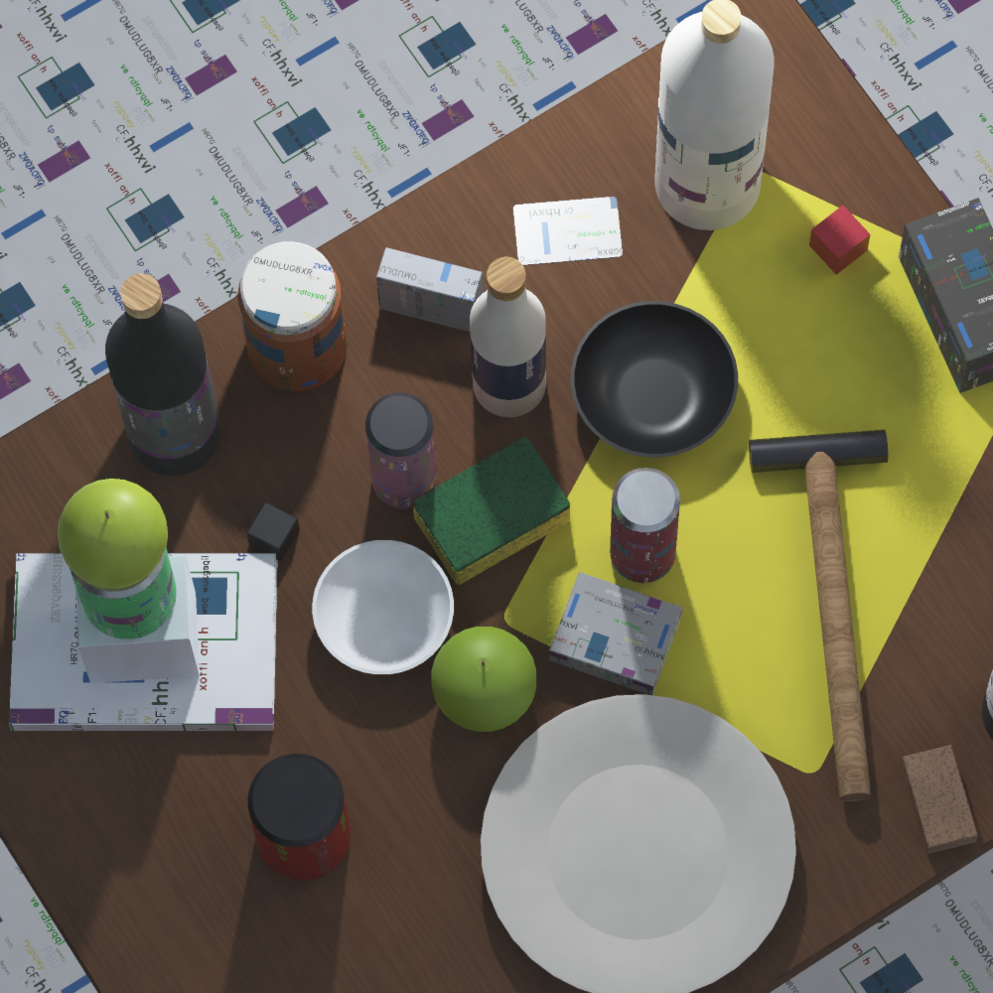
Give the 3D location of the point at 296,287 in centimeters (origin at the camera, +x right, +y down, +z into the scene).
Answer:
(-15.8, -16.5, 335.3)

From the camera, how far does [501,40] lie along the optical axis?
4454mm

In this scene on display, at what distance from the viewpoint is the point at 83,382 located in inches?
170.55

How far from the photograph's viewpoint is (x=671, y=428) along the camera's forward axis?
344.9 cm

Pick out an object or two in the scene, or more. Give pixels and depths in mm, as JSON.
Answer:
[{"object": "card", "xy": [567, 230], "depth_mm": 3512}, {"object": "bottle", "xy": [713, 117], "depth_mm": 3301}]

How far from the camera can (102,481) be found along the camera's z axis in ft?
10.317

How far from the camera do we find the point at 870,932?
4129 mm

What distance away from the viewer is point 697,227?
3.509 meters

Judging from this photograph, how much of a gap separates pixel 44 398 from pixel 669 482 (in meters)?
1.194

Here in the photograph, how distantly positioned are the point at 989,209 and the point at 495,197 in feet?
3.280

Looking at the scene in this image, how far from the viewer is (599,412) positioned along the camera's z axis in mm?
3445

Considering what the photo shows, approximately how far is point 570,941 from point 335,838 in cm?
20.4

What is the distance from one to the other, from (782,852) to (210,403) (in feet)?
1.883

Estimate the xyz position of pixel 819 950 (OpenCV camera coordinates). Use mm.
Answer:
(252, 354, 3307)

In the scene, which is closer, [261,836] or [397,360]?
[261,836]

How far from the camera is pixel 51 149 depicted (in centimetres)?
441.9
